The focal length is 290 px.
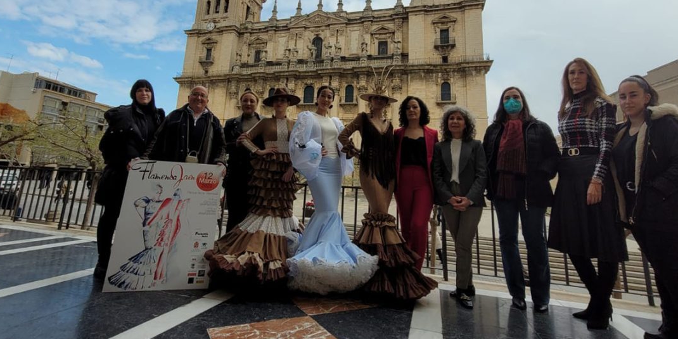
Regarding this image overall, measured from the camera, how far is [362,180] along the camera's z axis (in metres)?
2.86

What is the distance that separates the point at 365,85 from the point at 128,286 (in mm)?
28675

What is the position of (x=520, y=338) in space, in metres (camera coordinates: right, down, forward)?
(1.21, 1.13, 2.00)

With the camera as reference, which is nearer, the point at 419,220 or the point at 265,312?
the point at 265,312

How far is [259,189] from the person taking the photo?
9.19 ft

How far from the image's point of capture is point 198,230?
8.52ft

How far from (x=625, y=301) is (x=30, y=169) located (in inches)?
389

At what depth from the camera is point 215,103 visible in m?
31.5

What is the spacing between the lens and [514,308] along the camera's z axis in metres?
2.59

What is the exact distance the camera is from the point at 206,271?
261cm

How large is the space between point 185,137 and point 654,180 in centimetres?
380

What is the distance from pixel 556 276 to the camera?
32.6 ft

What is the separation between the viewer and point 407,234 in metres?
2.72

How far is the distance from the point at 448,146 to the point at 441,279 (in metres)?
1.82

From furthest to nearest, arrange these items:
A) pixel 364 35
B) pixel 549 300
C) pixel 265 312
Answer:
pixel 364 35, pixel 549 300, pixel 265 312

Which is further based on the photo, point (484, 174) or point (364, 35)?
point (364, 35)

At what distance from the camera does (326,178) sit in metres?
2.80

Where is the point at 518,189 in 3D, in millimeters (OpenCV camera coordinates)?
(1566, 172, 2638)

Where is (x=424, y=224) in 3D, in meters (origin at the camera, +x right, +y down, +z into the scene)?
(0.77, 0.50, 2.71)

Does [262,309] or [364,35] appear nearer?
[262,309]

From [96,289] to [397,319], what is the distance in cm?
249

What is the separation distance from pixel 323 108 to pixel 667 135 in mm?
2570

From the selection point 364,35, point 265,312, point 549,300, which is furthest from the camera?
point 364,35
